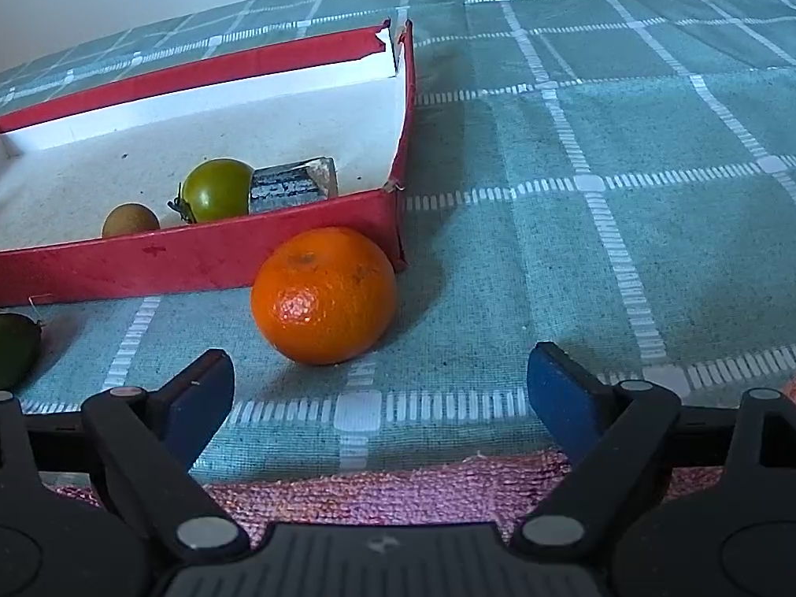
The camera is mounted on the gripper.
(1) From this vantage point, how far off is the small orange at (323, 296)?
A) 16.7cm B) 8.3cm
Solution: A) 16.7cm
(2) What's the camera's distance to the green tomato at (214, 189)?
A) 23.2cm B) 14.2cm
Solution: A) 23.2cm
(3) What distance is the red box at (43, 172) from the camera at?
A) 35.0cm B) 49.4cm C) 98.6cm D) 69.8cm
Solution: A) 35.0cm
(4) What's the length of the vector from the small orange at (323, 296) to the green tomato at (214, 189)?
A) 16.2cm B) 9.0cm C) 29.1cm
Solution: B) 9.0cm
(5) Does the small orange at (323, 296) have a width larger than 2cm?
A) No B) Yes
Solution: B) Yes
